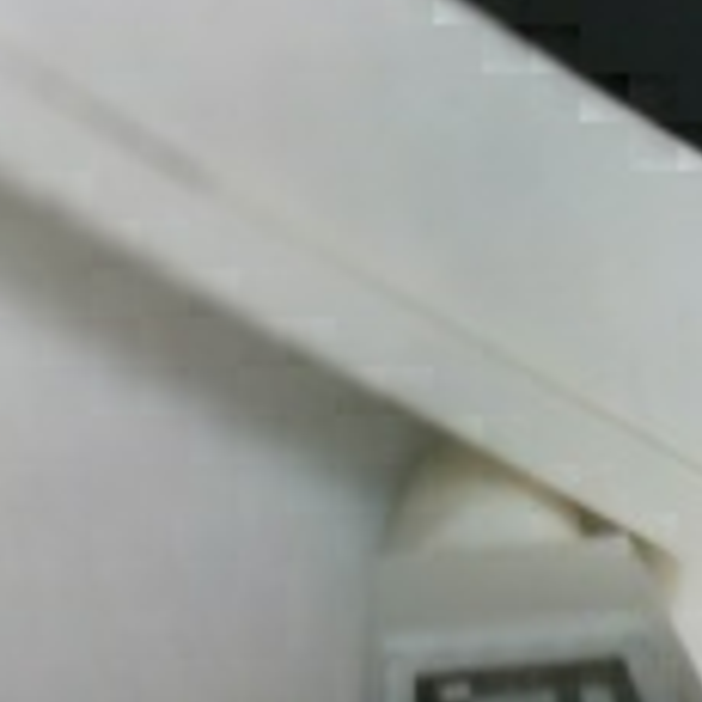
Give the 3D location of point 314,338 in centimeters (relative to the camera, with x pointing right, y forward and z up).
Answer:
(-0.4, 11.5, 0.1)

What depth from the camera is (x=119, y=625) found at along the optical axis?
147mm

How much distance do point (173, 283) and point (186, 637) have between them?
30mm

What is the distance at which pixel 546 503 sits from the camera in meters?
0.118

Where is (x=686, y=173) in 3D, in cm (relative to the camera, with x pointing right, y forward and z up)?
(3.9, 11.0, 1.2)

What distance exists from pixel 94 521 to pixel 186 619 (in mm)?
15

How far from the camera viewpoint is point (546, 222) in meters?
0.112

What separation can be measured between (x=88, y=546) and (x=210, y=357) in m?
0.024

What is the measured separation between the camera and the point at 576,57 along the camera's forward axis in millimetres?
137

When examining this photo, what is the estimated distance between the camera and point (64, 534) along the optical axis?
0.481ft

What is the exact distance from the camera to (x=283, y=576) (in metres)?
0.144

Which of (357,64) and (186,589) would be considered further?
(186,589)

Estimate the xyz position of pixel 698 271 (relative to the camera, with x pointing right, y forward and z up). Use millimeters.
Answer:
(41, 111, 5)

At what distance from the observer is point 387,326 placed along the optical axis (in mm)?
114

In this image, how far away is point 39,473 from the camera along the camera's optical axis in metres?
0.146

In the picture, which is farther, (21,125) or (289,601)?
(289,601)

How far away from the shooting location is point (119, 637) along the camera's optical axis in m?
0.147

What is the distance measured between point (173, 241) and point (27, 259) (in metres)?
0.037

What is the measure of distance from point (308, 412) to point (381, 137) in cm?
3.6

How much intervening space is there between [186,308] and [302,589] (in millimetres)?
28
